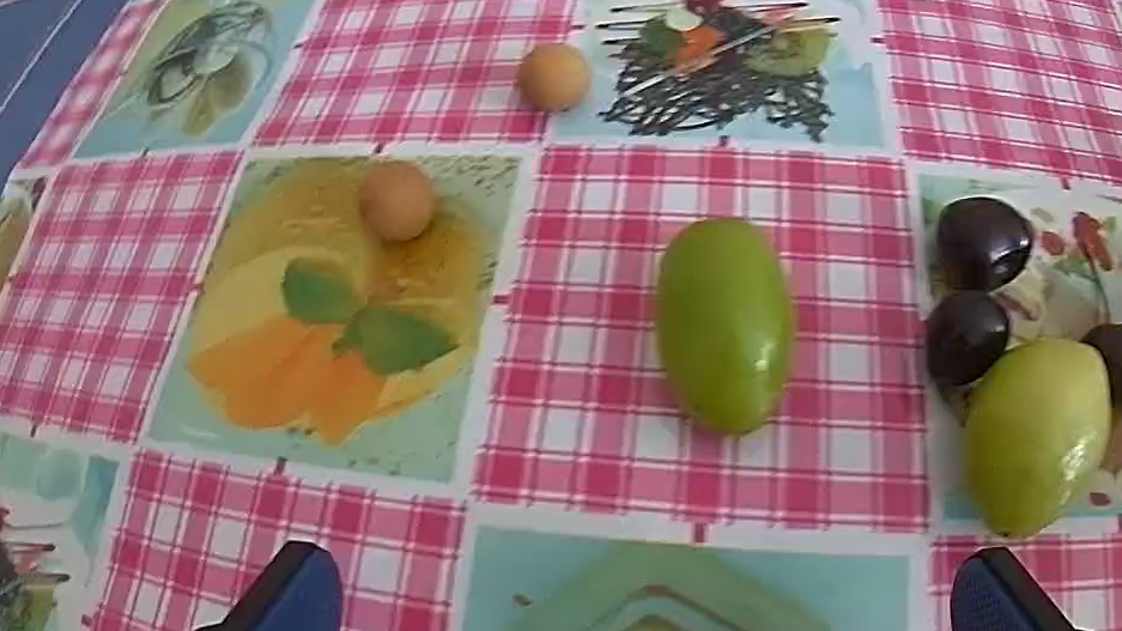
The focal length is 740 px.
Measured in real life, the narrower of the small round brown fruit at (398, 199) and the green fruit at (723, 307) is the small round brown fruit.
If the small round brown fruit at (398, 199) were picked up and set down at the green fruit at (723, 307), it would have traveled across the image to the right.
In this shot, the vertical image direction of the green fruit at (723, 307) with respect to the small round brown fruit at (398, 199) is down.
